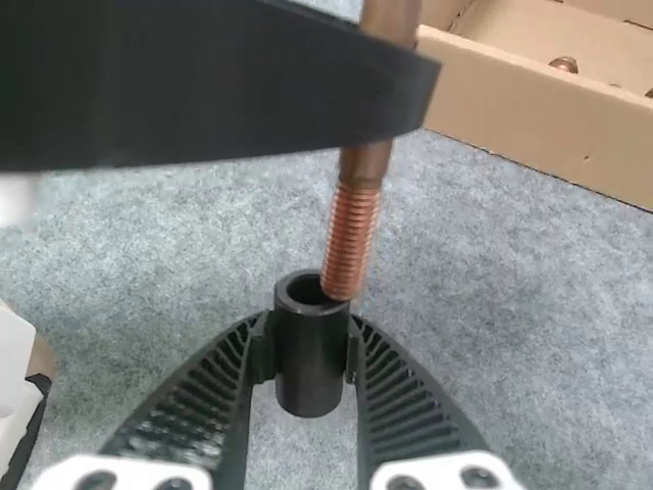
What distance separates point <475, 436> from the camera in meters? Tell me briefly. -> Roughly 0.084 m from the viewpoint.
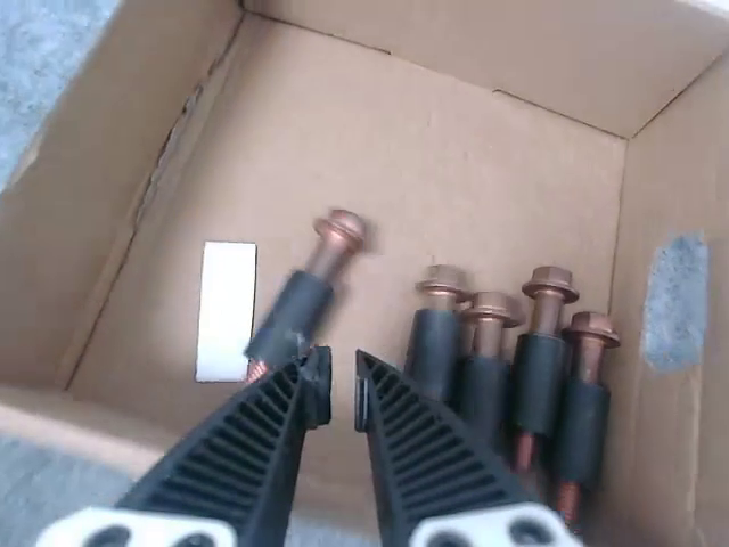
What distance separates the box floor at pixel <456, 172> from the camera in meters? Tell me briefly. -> Roughly 0.218 m from the viewpoint.
